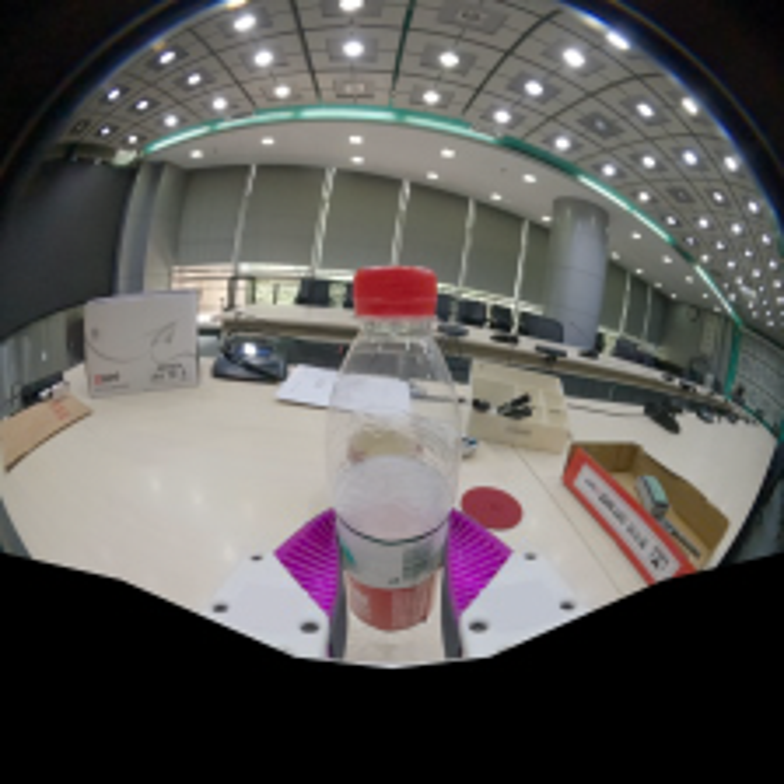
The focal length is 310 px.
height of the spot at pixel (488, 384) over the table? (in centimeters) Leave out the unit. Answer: 8.9
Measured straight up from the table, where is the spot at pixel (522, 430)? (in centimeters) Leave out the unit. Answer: 3.7
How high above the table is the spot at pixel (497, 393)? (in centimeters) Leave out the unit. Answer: 7.7
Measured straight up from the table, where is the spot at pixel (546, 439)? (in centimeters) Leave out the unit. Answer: 2.6
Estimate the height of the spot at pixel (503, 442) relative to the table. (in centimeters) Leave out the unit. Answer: 0.0
